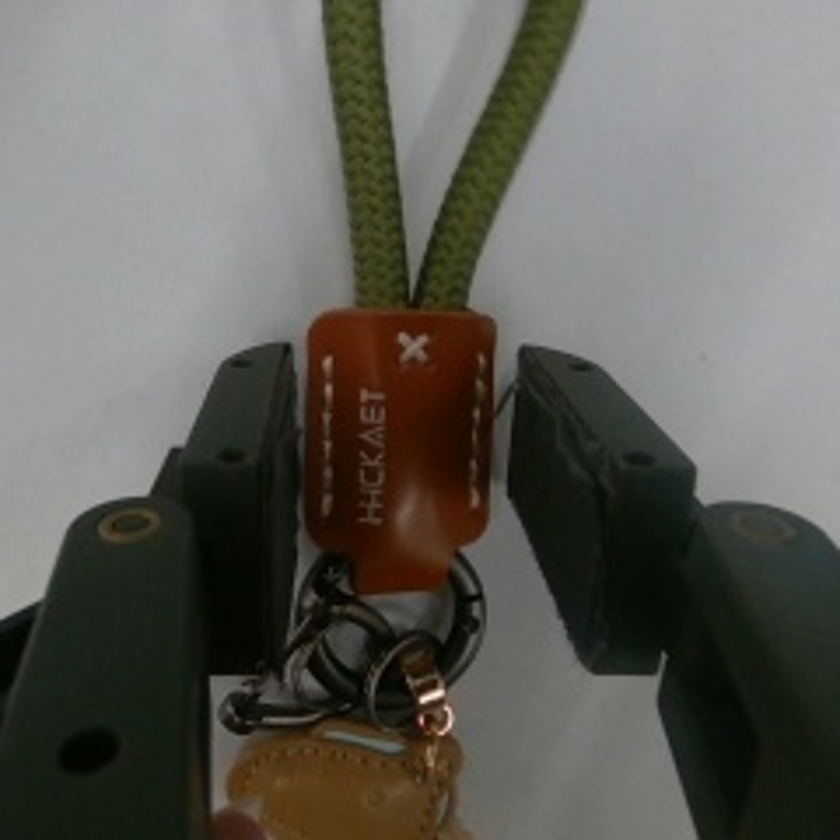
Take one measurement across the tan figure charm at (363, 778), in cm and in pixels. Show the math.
Physical span ≈ 3.0 cm
Edges: (229, 778), (453, 778)
Span in the image = 453 - 229 = 224 px
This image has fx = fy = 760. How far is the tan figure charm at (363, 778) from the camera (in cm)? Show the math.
Depth = focal length × physical span / span in the image = 760 × 3.0 / 224 = 10.2 cm
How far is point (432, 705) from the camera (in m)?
0.101
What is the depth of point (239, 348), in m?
0.108
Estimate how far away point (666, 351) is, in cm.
11.5
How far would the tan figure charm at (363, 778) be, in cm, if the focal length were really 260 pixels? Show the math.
Depth = focal length × physical span / span in the image = 260 × 3.0 / 224 = 3.5 cm
